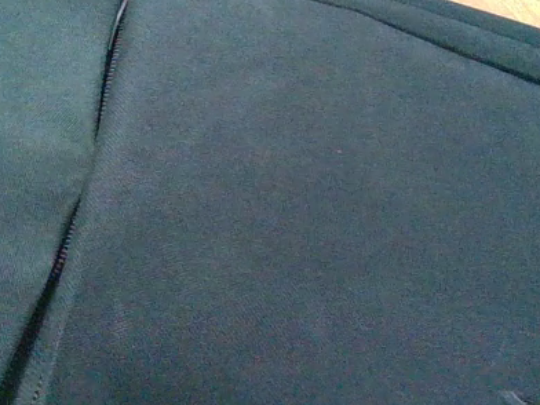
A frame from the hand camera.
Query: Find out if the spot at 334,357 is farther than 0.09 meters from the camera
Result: Yes
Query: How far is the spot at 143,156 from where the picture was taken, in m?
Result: 0.147
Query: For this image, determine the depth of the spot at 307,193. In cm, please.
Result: 16.4
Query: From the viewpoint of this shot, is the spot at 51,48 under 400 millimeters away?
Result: Yes
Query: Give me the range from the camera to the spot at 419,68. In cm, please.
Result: 19.2
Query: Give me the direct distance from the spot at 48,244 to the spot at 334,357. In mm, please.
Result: 92
